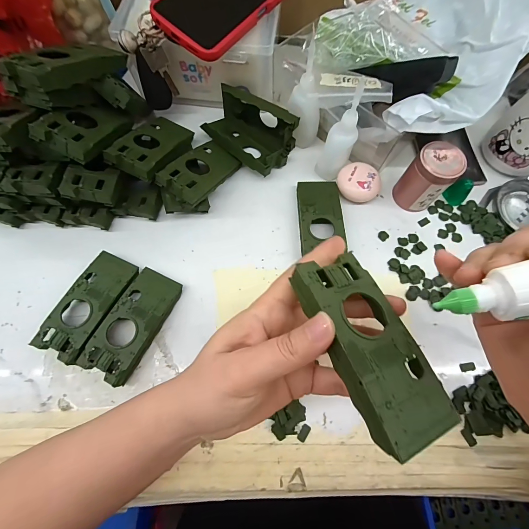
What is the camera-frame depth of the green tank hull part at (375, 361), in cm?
15.7
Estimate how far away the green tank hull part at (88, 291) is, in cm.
28.1
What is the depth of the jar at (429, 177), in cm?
30.7
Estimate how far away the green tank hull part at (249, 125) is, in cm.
34.0
